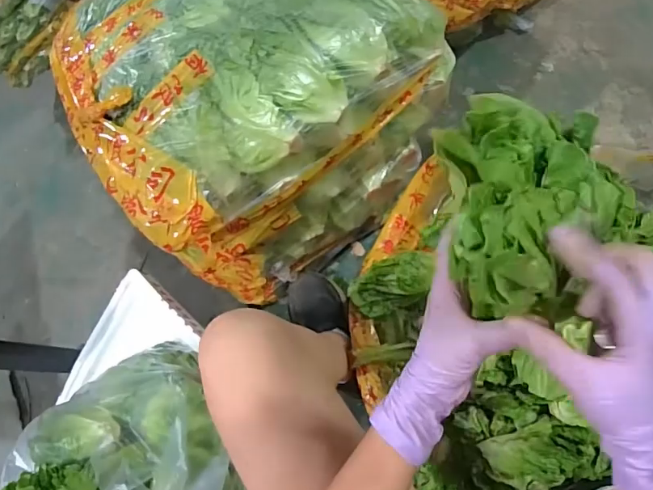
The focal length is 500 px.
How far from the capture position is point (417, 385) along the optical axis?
33.4cm

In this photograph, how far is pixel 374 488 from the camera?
0.330 m

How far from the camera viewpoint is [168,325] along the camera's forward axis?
0.789m

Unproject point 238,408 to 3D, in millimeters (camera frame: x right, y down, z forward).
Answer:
(-75, 127, 382)

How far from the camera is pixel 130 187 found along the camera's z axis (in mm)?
517

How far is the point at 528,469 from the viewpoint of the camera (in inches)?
23.04

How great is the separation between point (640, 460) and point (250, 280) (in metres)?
0.639

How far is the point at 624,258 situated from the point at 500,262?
0.073 m

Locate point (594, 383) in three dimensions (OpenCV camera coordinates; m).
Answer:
(0.138, 0.071, 0.224)

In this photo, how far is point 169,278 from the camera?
39.03 inches

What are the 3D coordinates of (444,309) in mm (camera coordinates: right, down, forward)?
(80, 44, 330)

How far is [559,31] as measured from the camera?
0.868 metres

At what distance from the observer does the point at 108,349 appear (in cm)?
83.7

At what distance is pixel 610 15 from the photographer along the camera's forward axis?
84.5 cm
